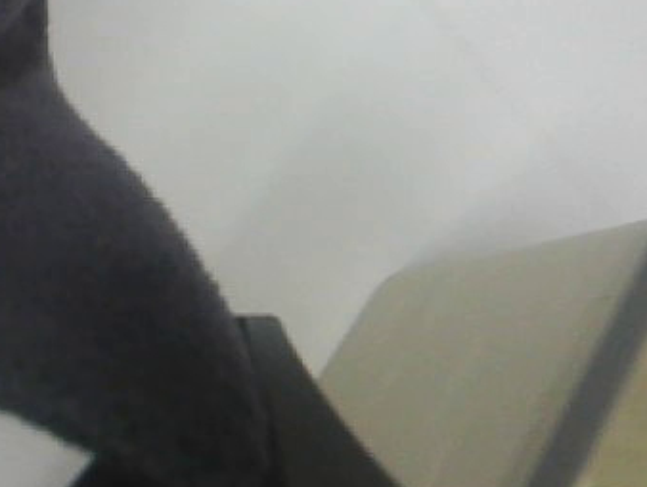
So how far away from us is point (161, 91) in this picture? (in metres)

0.515 m.

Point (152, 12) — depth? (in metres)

0.515 m.

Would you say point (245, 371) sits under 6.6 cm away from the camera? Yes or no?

No.

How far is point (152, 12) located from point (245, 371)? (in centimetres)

44.5 cm.

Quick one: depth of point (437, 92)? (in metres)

0.638 m.

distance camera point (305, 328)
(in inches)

22.0 in.

